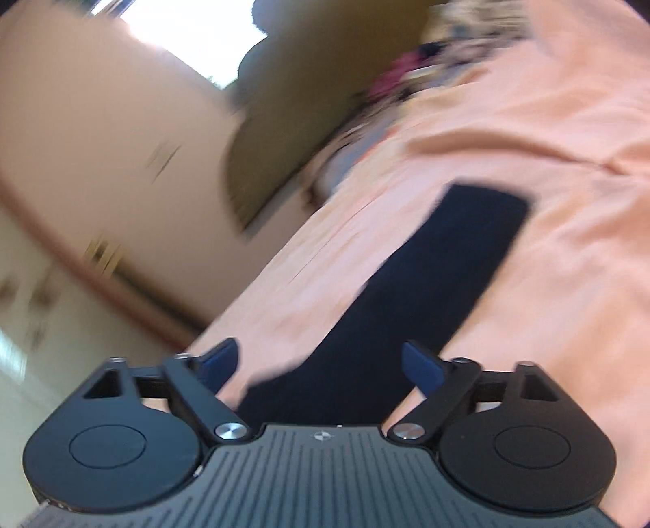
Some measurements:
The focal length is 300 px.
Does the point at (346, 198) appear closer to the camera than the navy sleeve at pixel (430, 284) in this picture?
no
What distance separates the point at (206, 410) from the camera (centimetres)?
approximately 6.4 cm
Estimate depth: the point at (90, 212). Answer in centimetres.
approximately 116.3 cm
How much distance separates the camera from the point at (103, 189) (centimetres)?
approximately 114.0 cm
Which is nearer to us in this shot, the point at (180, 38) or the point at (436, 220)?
the point at (436, 220)
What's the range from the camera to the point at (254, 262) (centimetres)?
approximately 141.1 cm
